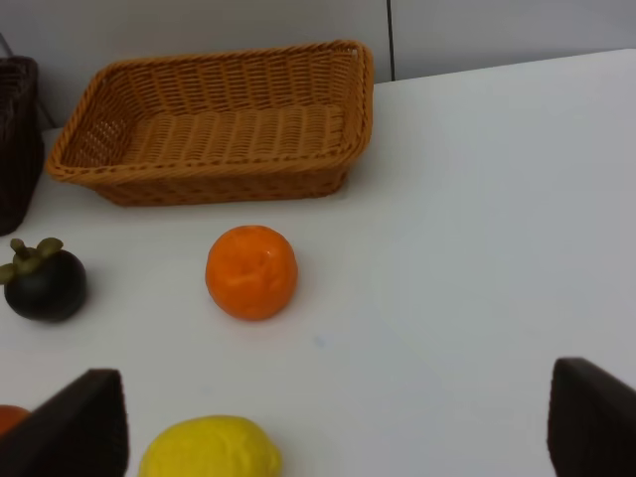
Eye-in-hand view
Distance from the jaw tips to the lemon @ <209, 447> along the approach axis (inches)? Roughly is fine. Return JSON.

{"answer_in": 7}

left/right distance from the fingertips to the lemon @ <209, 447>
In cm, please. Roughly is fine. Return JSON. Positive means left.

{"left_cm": 6}

